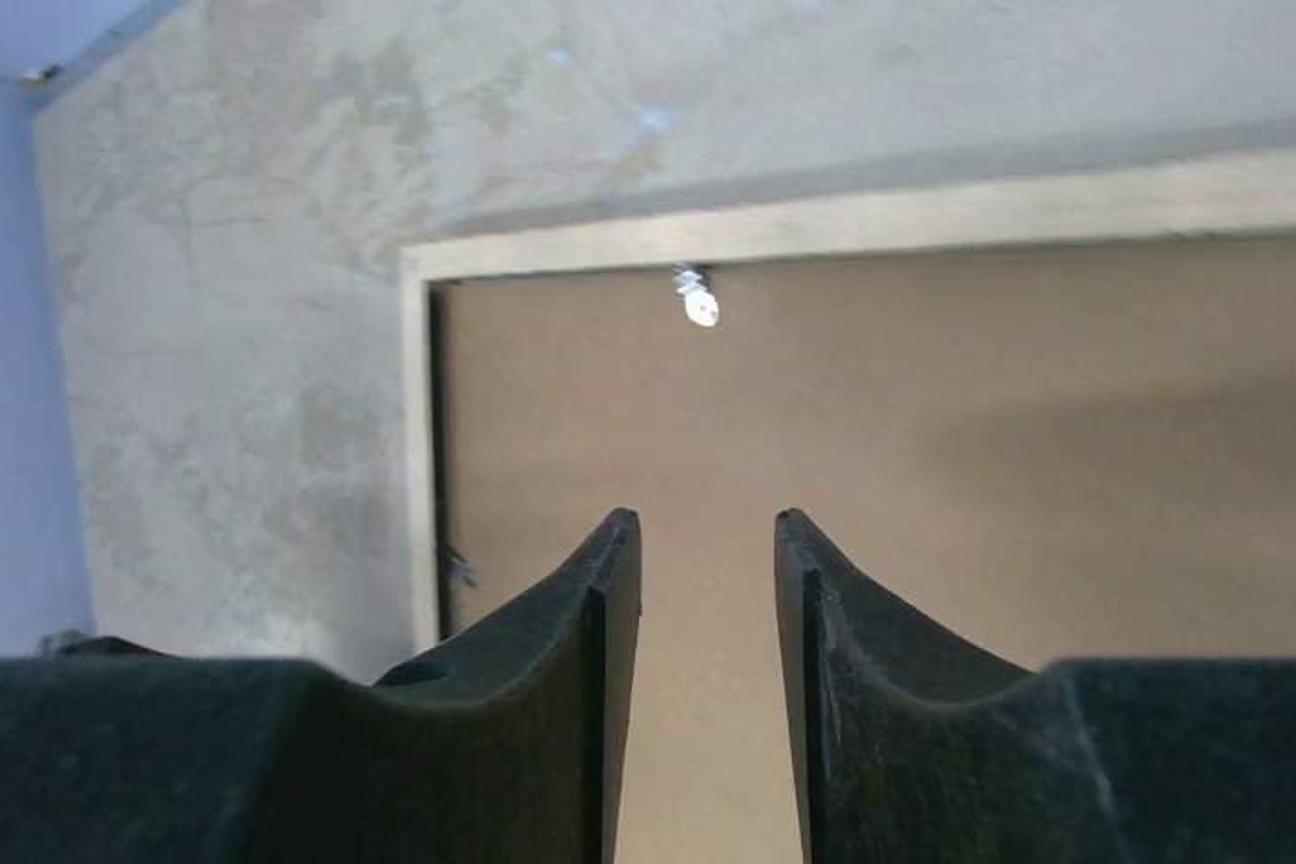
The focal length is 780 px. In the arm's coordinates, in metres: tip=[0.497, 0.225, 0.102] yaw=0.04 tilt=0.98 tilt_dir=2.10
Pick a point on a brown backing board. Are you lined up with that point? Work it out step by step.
Brown backing board: pixel (1116, 441)
Spot straight below the gripper: (873, 484)
Error right in the image ≈ 0.060 m
Error up in the image ≈ 0.015 m
Image right, in the arm's axes = (cos(yaw), sin(yaw)) = (cos(0.04), sin(0.04)) = (0.999, 0.040)
Image up, in the arm's axes = (-sin(yaw), cos(yaw)) = (-0.040, 0.999)
Move = error right × image right + error up × image up = 0.060 × (0.999, 0.040) + 0.015 × (-0.040, 0.999) = (0.059, 0.017) m
Goal = tip + move = (0.497, 0.225) + (0.059, 0.017) = (0.556, 0.242) m
Distance to move = √(0.059² + 0.017²) = 0.061 m
Lined up (within 0.02 m)? 0.061 ≥ 0.02, so no
